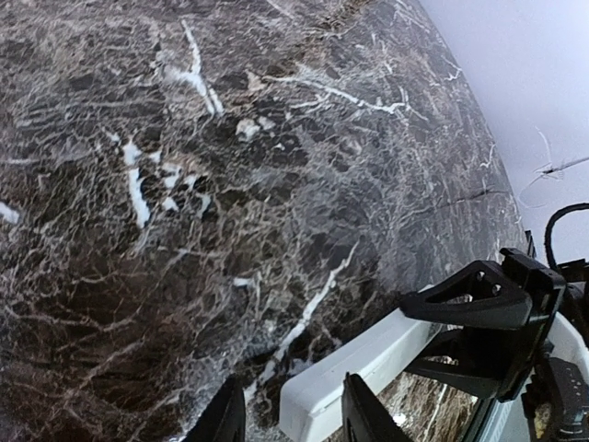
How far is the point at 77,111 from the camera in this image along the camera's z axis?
11.4 cm

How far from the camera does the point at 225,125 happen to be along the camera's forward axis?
0.527 feet

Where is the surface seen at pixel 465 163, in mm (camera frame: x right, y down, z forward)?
(242, -80, 376)

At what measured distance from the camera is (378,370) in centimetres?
14.1

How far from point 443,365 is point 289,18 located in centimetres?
28.2

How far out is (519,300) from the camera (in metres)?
0.14

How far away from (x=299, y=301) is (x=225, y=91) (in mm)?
122

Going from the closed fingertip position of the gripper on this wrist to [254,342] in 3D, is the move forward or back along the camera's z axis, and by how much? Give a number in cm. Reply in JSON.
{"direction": "forward", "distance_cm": 4.9}

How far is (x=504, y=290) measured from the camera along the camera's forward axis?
15.8 centimetres

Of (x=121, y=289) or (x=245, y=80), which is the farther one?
(x=245, y=80)

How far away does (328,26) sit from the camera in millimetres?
253

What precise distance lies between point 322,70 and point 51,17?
191mm

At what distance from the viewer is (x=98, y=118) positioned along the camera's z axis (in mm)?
120

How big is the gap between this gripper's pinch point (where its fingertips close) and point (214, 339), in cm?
5.1

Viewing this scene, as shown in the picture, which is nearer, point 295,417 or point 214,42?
point 295,417

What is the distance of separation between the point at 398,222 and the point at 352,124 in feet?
0.27

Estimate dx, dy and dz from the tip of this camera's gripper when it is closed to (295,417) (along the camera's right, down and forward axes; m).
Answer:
(0.001, 0.027, 0.023)

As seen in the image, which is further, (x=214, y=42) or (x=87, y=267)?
(x=214, y=42)

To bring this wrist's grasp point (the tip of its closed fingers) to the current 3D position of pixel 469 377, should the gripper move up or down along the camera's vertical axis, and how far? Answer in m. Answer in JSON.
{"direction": "down", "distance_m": 0.046}

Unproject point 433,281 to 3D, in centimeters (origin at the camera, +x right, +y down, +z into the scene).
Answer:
(12.6, 5.1, 25.1)

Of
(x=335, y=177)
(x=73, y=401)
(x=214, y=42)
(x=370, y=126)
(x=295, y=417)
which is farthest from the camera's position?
(x=370, y=126)

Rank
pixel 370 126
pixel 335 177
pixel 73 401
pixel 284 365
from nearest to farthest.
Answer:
pixel 73 401, pixel 284 365, pixel 335 177, pixel 370 126

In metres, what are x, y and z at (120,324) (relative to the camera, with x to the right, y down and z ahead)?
(-0.066, 0.040, 0.108)

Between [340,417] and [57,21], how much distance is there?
241mm

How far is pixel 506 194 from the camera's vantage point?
0.51 metres

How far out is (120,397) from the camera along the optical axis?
0.326 ft

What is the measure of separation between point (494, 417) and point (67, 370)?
0.45 metres
